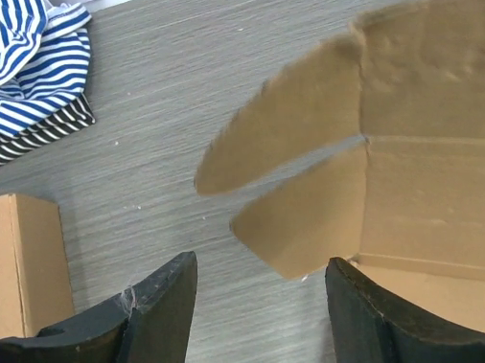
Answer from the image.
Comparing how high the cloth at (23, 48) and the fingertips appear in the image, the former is higher.
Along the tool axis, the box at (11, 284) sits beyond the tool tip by 2.6 in.
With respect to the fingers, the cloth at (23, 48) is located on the left.
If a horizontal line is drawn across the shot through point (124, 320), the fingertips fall above it.
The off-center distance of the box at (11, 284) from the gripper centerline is 8.0 in left.
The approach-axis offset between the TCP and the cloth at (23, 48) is 9.2 in.
